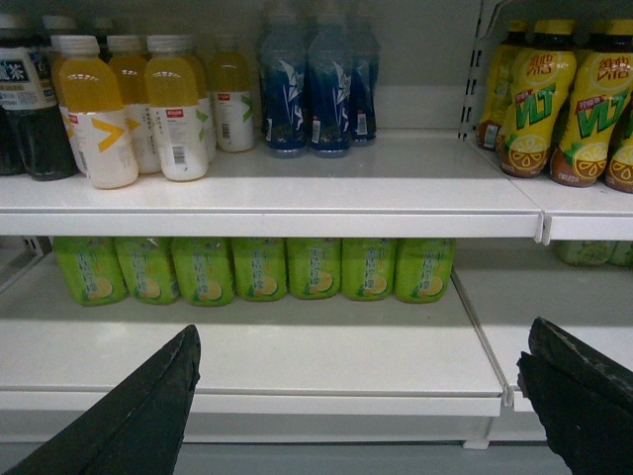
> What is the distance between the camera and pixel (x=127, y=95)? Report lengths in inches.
Approximately 20.8 in.
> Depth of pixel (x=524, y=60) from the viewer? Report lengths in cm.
The camera is 53.8 cm from pixel (x=524, y=60).
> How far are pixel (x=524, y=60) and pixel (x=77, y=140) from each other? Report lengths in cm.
That's roughly 60.3 cm.
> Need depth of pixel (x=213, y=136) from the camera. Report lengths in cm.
Looks like 60.2 cm.
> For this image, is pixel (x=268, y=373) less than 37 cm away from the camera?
No.
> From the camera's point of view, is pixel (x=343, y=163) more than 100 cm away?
No.
